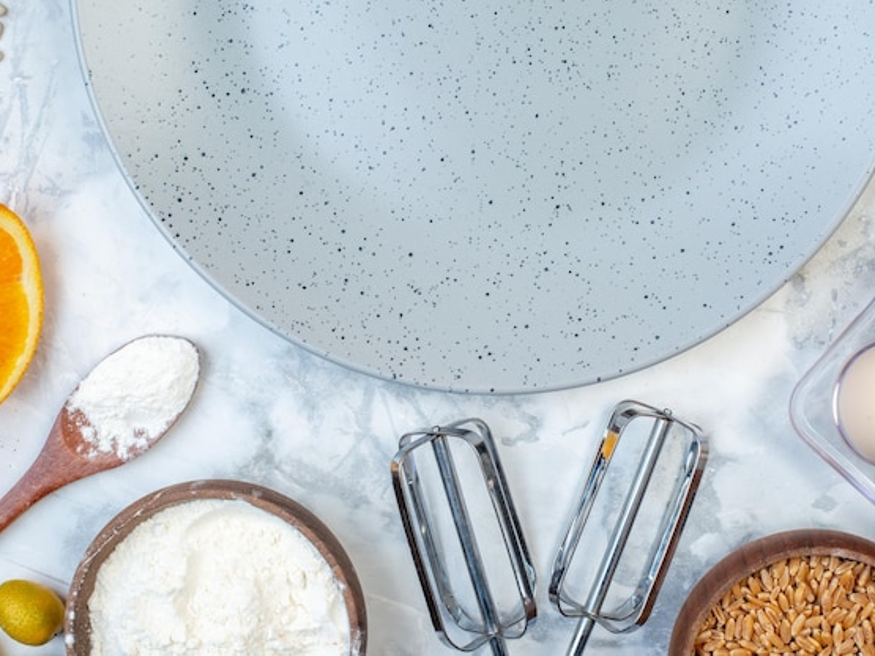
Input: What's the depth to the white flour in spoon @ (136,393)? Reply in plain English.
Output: The estimated depth of the white flour in spoon @ (136,393) from the camera is 22 inches.
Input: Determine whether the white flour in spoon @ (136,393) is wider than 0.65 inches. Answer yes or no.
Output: Yes
